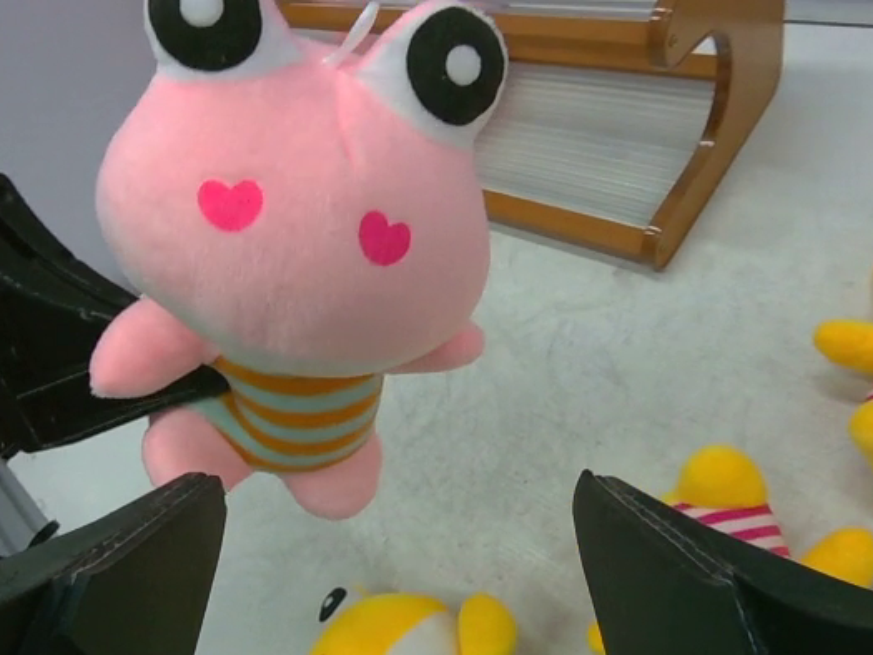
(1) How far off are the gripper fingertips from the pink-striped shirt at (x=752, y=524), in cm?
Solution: Distance from the fingertips to the pink-striped shirt at (x=752, y=524): 24.4 cm.
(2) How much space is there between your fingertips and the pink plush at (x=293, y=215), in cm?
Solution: The pink plush at (x=293, y=215) is located 7.4 cm from the end effector's fingertips.
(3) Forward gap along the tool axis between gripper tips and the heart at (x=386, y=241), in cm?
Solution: Only counting the approach direction, the heart at (x=386, y=241) is forward of the fingertip plane by 6.5 cm.
